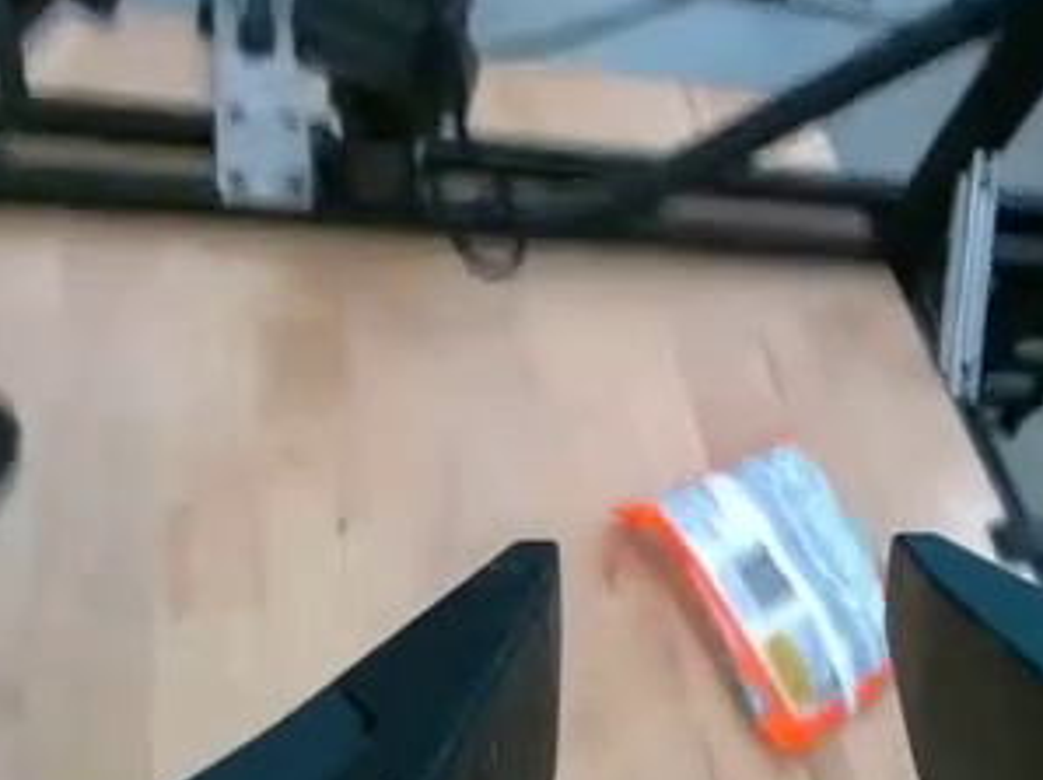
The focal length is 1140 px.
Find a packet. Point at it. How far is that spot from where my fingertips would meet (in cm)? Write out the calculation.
Where the fingertips would meet: pixel (716, 573), depth ≈ 11.0 cm
Packet: pixel (754, 533), depth ≈ 55.4 cm
Ahead = object depth − fingertip depth = 55.4 − 11.0 = 44.4 cm
Right of the fingertips ≈ 6.0 cm
Down from the fingertips ≈ 5.8 cm
Straight-line distance = √(ahead² + right² + down²) = √(44.4² + 6.0² + 5.8²) = 45.2 cm
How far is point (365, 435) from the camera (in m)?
0.561
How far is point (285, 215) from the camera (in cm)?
62.8
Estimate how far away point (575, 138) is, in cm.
74.6
